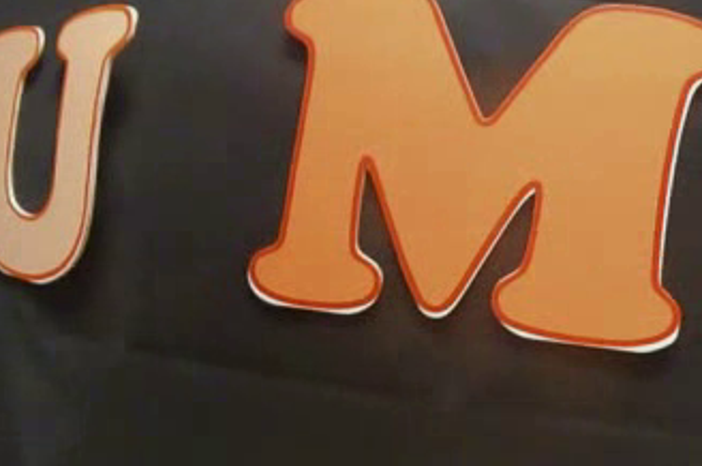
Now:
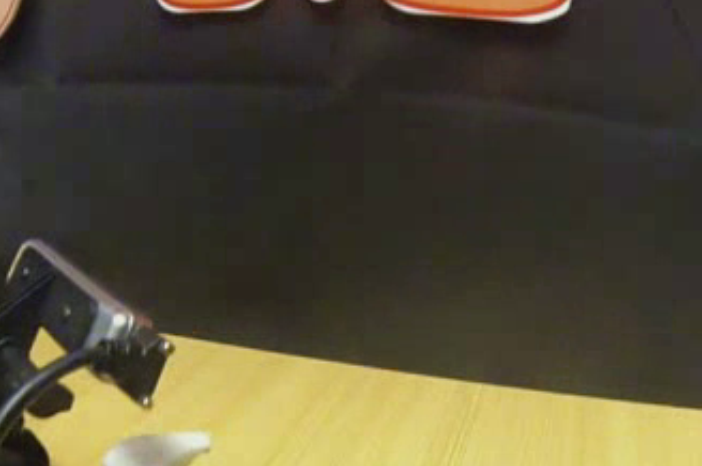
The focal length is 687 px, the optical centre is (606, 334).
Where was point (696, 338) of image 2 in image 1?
out of view
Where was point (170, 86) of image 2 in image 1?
[260, 369]
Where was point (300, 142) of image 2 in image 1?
[404, 441]
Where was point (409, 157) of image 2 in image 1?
[517, 461]
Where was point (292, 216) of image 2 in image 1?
out of view
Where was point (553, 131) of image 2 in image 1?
[655, 440]
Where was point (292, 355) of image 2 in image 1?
out of view
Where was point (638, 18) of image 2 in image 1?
out of view
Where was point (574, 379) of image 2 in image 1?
out of view
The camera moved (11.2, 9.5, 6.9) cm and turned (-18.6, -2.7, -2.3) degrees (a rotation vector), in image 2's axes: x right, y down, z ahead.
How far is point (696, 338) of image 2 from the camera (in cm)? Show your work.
Same point in image 1: out of view, so can't triangulate
Depth ≈ 61.7 cm
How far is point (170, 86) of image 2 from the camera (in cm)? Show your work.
Same point in image 1: (260, 369)
Lens distortion: too large to triangulate
Depth ≈ 50.2 cm
